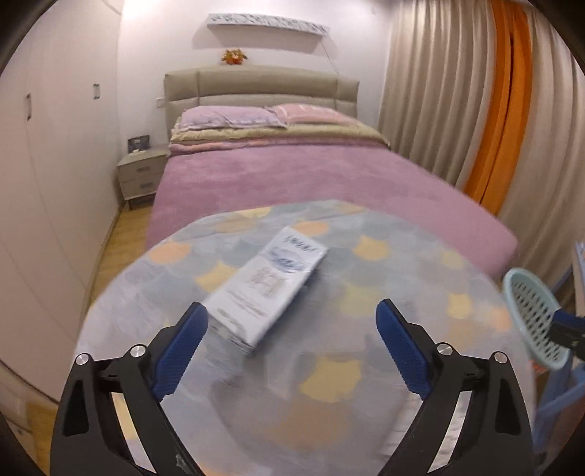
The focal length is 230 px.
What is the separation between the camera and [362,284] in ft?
0.84

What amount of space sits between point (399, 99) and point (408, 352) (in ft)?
8.91

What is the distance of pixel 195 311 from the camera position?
0.322 ft

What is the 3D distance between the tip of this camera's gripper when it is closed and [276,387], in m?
0.09

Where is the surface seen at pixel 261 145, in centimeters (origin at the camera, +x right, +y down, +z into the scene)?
(-20.2, -62.9, 134.4)

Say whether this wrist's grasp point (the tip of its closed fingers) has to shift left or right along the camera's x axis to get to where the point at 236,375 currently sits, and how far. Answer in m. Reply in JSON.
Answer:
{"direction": "left", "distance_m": 0.048}

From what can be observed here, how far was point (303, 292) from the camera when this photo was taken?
0.24 meters

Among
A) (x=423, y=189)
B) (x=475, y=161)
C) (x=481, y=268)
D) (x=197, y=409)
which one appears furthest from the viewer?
(x=475, y=161)

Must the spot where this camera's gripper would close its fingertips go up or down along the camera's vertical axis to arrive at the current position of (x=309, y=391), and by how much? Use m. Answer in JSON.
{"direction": "down", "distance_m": 0.090}

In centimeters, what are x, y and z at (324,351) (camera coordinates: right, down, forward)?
(2.9, 10.0, 19.1)

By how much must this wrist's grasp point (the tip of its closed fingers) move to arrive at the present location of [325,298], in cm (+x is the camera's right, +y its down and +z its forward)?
(3.5, 2.6, 10.8)

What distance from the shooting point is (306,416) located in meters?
0.14

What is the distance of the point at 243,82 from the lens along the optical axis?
5.021 feet

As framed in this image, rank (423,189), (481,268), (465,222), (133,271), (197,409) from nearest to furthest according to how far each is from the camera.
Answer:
(197,409) < (133,271) < (481,268) < (465,222) < (423,189)

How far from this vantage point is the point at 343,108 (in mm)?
1982

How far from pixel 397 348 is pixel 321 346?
125 mm

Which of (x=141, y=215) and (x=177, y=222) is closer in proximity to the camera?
(x=177, y=222)

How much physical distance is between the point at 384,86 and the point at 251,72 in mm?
1627

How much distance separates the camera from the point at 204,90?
1447 mm

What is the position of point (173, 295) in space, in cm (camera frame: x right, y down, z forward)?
(-13.0, 5.7, 21.4)

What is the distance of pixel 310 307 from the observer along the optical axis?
22.8 centimetres

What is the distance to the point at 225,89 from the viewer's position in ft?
4.95

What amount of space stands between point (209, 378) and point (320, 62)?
8.406ft

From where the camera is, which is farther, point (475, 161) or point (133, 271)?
point (475, 161)

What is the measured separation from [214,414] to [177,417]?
0.03m

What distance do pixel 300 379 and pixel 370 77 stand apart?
112.92 inches

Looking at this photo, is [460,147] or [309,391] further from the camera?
[460,147]
